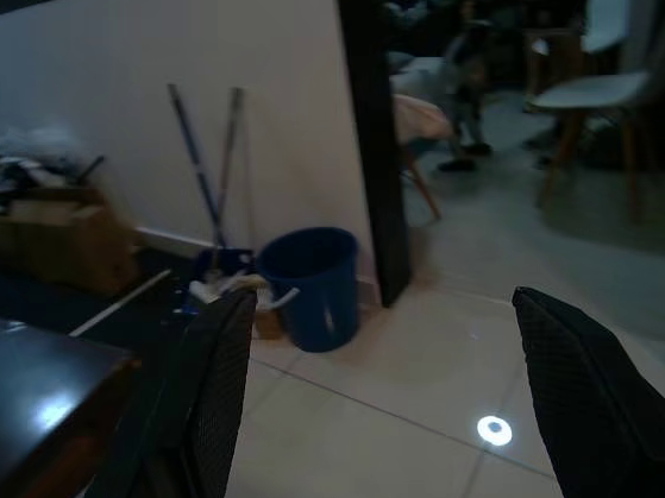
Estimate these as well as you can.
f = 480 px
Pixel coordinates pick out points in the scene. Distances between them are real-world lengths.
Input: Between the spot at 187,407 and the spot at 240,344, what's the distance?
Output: 1.4 inches
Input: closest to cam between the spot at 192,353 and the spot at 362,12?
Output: The spot at 192,353
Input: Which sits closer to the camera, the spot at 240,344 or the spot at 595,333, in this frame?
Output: The spot at 595,333
